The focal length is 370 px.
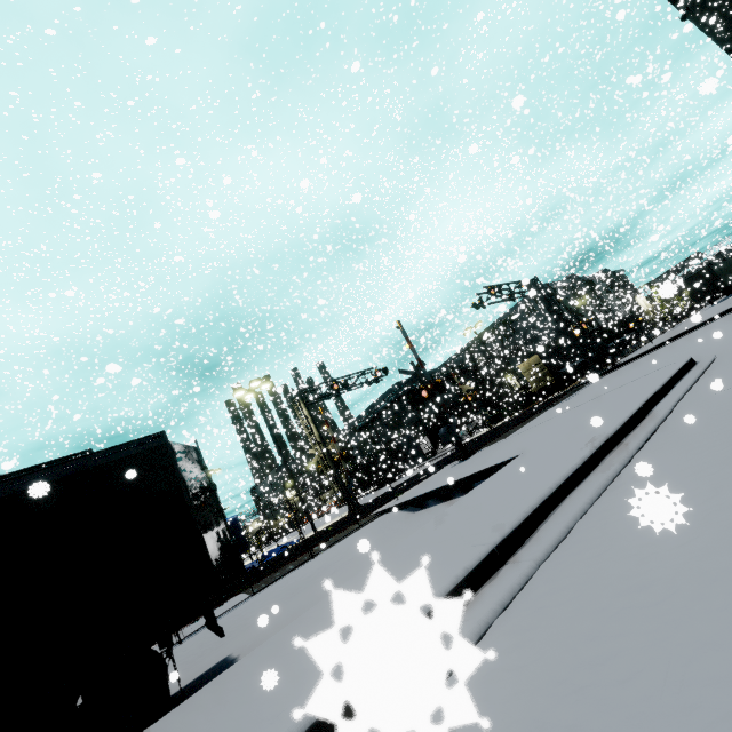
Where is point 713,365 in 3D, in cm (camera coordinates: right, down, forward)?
(800, -1, 843)

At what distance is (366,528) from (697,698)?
1187 centimetres

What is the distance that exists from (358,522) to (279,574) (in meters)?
3.74

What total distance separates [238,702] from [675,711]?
3.44m

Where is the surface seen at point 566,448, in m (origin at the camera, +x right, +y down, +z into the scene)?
(3.59, 1.48, 6.55)

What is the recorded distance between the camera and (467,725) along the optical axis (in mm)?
2055

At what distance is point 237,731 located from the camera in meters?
2.80

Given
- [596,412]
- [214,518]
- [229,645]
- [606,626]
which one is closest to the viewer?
[606,626]

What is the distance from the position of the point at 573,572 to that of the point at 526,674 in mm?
1093

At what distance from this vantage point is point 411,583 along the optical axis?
219mm

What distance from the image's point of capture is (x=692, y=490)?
3262 mm

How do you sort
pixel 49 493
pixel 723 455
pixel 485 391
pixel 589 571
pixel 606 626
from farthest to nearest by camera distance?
pixel 485 391
pixel 49 493
pixel 723 455
pixel 589 571
pixel 606 626

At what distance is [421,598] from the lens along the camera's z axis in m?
0.22

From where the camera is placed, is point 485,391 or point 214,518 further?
point 485,391

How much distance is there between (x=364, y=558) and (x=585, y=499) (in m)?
6.82

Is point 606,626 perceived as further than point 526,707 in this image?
Yes

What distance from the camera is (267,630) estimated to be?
7578mm

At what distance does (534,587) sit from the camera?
10.2ft

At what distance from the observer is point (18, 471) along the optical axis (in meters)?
29.4

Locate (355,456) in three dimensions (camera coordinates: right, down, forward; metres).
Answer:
(-1.86, 15.53, 62.50)

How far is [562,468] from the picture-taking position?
5.14 meters

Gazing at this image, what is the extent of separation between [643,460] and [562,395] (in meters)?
23.9

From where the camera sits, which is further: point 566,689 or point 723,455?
point 723,455
